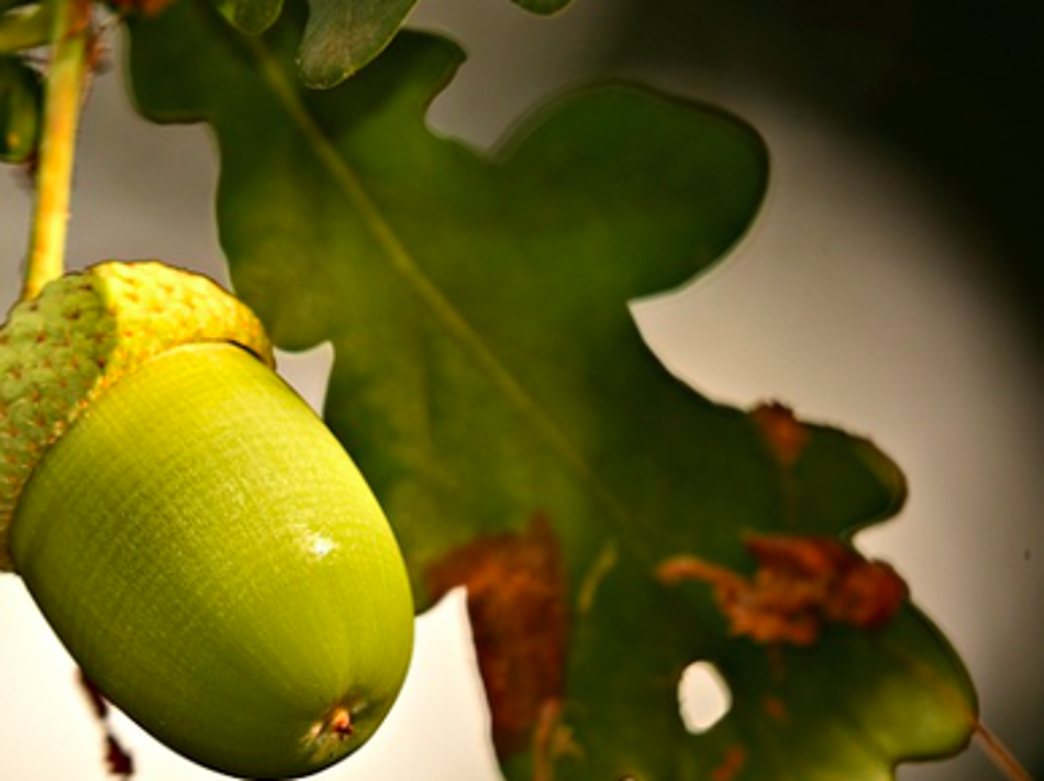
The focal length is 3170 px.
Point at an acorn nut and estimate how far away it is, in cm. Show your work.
Pixel: (179, 517)
Edge pixels: (17, 306), (352, 749)
Size in pixels = √((352 − 17)² + (749 − 306)²) = 555 px
True size ≈ 2.7 cm
Distance = focal length × true size ÷ size in pixels = 3170 × 2.7 ÷ 555 = 15.4 cm
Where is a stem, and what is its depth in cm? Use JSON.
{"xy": [58, 136], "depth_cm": 17.0}
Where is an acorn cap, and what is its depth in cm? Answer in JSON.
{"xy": [66, 376], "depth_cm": 16.0}
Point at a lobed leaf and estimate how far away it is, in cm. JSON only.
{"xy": [585, 449], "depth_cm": 18.2}
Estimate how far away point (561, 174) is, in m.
0.187
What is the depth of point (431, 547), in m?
0.179
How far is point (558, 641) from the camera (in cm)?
18.1
